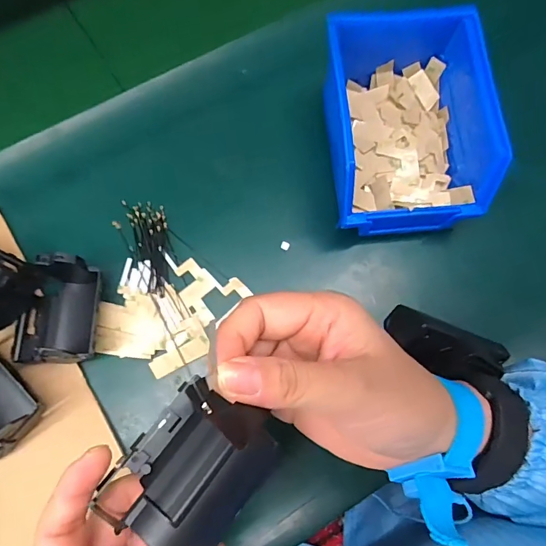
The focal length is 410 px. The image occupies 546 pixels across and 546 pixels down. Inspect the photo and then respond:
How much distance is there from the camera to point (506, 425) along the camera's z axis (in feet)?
0.625

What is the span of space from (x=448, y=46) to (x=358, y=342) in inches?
10.62

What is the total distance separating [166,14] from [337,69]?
241 millimetres

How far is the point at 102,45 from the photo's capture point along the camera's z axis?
0.415 m

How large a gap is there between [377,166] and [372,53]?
98mm

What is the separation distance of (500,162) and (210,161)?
0.211 m

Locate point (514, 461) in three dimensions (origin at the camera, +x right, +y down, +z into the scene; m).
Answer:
(0.114, 0.090, 0.192)

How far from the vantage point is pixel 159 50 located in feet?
1.452

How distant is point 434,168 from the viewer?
32.9 cm

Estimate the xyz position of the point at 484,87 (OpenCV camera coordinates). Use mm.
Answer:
(143, -125, 298)

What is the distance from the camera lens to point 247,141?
0.353 metres

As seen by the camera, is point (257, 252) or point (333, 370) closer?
point (333, 370)

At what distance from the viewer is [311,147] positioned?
354mm

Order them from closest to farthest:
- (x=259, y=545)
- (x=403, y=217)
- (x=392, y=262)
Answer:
(x=259, y=545) → (x=403, y=217) → (x=392, y=262)

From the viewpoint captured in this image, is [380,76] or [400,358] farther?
[380,76]

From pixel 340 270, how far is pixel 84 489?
232 mm

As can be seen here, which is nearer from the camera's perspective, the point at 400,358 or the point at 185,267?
the point at 400,358

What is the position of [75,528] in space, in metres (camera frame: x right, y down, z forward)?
(-0.082, 0.106, 0.160)

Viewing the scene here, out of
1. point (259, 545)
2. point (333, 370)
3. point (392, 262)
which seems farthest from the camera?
point (392, 262)

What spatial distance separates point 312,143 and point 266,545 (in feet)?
1.005

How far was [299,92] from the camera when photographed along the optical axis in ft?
1.201

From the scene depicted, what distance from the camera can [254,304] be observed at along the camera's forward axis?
0.561ft

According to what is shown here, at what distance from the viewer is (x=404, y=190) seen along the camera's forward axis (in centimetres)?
32.5
